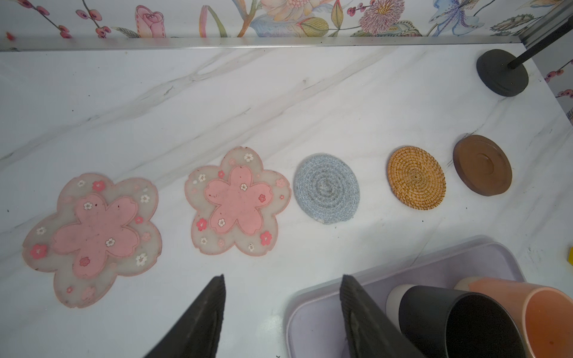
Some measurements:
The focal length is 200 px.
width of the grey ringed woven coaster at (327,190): 106 mm
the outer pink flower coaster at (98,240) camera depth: 257 mm
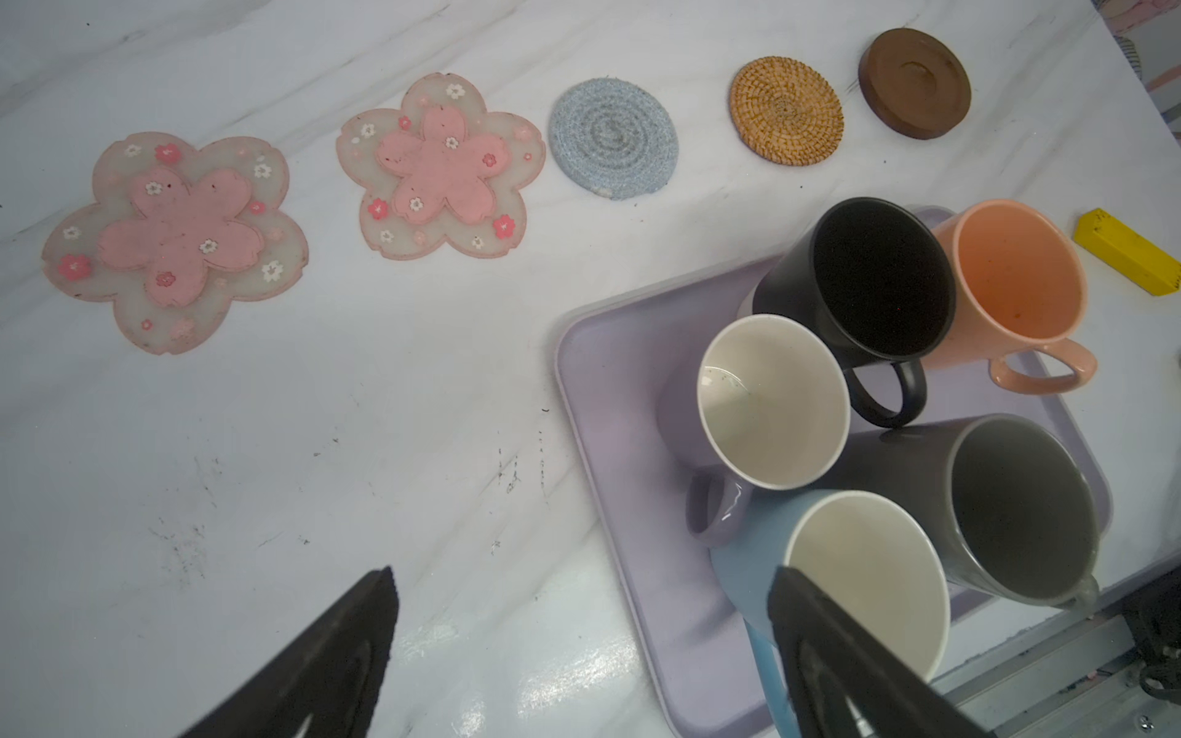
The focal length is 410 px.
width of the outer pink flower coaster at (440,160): 148 mm
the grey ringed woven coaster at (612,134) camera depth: 340 mm
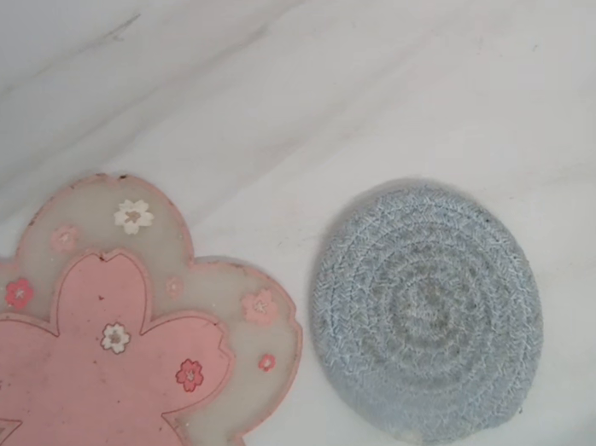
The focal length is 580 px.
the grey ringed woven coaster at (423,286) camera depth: 256 mm
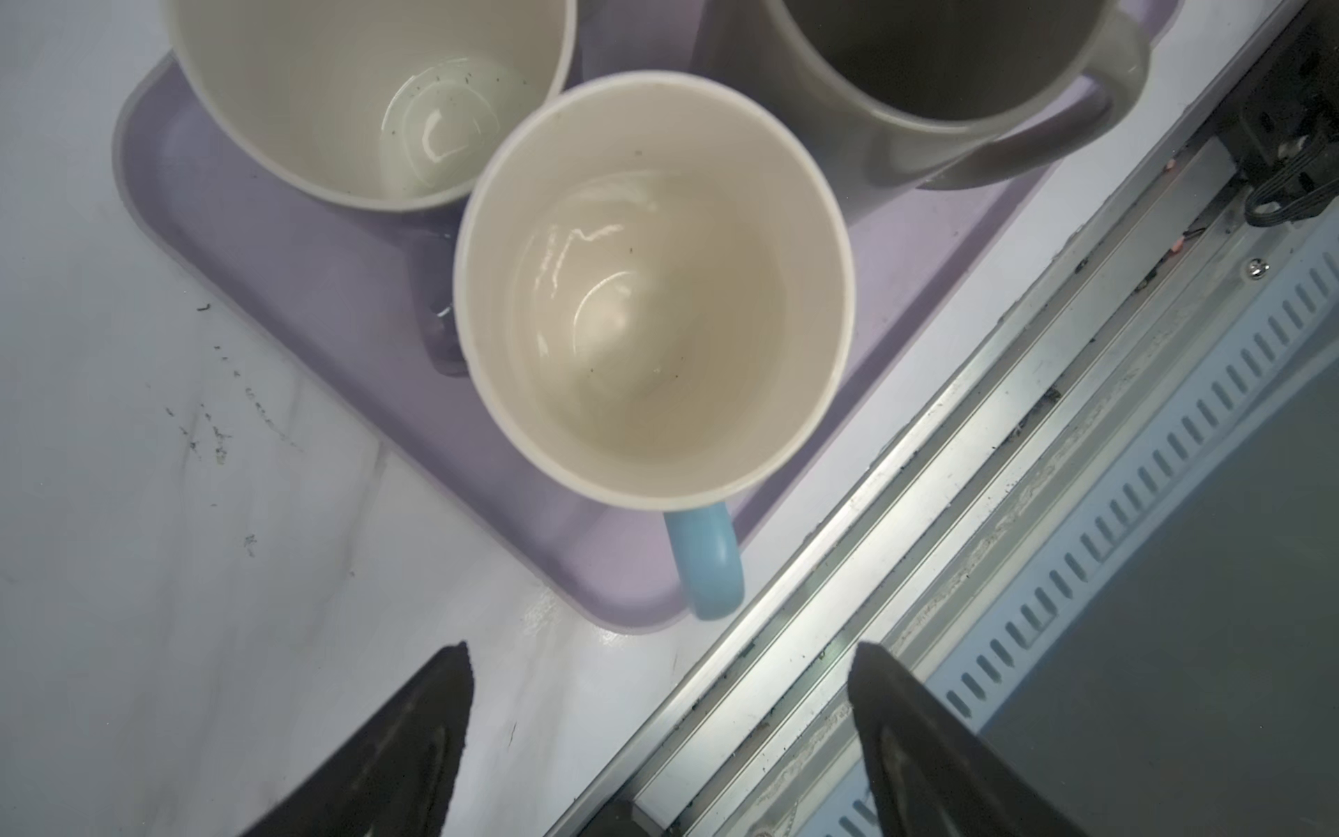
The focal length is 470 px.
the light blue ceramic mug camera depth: 117 mm
